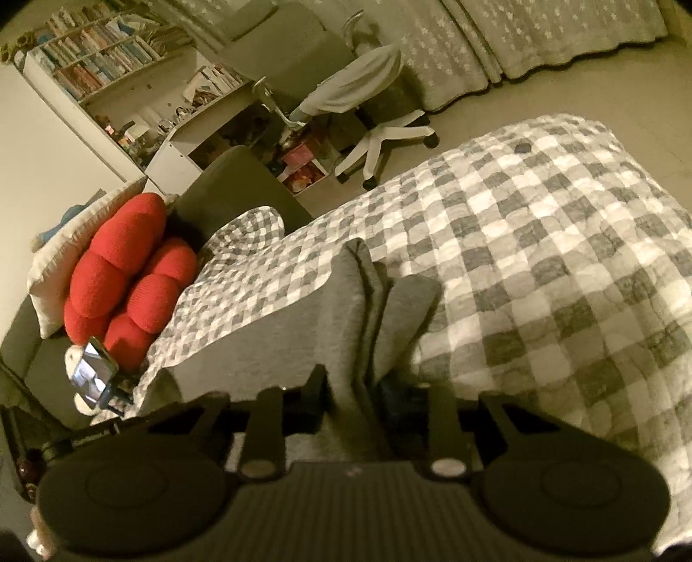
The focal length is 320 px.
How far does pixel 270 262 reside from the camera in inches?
14.23

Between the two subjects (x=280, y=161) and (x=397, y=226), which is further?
(x=280, y=161)

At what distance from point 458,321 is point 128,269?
59.8 centimetres

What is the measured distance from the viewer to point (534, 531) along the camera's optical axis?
3.5 cm

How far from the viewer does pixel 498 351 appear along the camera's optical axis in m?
0.13

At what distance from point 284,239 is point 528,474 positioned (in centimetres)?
37.9

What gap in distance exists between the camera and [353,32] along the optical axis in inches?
46.91

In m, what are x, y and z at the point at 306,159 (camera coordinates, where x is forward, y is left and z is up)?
(1.716, 0.269, 0.794)

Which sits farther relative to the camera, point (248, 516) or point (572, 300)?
point (572, 300)

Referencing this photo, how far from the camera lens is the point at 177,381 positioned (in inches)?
10.09

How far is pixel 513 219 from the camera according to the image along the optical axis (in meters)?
0.17

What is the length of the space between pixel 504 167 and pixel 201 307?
39.9 cm

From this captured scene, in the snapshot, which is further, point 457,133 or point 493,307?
point 457,133

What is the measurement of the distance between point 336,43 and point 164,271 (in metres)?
1.34

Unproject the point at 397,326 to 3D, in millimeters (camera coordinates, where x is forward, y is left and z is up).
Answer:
(156, -21, -14)

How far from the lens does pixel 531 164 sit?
184 millimetres

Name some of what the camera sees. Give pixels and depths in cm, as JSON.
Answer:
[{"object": "checked quilted bed", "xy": [540, 260], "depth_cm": 14.3}]

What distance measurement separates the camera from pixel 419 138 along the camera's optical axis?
1324mm
